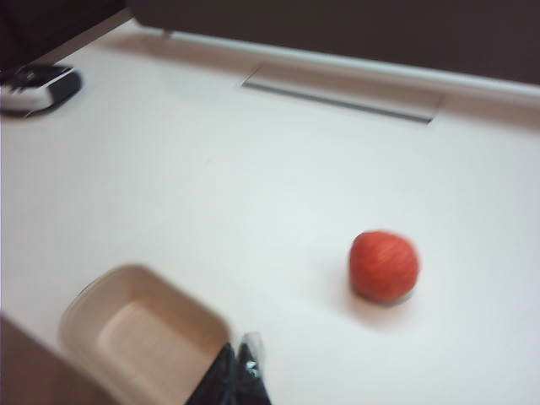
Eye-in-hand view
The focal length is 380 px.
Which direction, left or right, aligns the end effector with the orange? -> right
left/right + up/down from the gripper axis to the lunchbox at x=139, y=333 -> 146 millimetres to the left and 267 millimetres down
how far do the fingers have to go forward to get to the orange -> 232 millimetres
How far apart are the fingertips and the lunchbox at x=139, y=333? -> 377 millimetres
